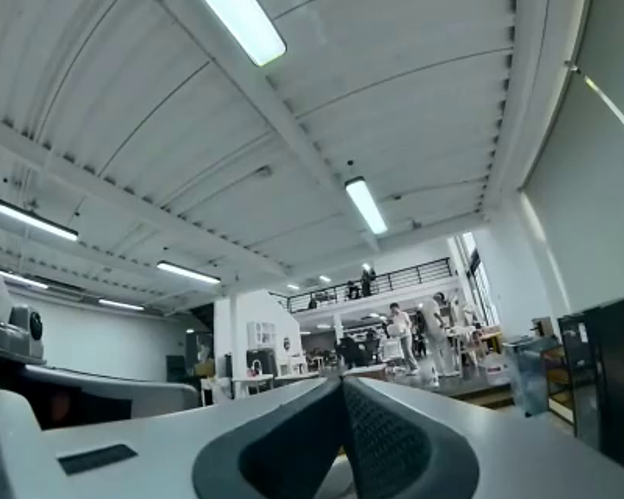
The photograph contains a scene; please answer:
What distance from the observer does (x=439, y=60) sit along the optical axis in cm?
128.9

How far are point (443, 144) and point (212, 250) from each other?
135.31 inches

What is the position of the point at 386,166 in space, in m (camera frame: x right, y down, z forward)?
(0.761, -0.890, 2.331)

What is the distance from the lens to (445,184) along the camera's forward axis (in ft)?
8.715

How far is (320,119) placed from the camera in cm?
179.8

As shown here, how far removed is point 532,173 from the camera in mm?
1864

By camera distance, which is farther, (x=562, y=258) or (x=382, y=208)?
(x=382, y=208)

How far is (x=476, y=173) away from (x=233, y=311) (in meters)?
5.169

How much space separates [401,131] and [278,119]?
3.609 ft

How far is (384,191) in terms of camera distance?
2.727 meters

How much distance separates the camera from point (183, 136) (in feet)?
5.870

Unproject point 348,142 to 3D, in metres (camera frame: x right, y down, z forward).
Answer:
(0.315, -0.978, 2.036)

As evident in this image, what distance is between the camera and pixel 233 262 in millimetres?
4096

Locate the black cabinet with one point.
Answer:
(612,376)

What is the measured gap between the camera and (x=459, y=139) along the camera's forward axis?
77.88 inches

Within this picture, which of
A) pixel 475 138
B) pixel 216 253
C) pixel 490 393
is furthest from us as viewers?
pixel 216 253

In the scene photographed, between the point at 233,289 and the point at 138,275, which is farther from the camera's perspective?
the point at 233,289

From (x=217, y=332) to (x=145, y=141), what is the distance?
474.7 cm
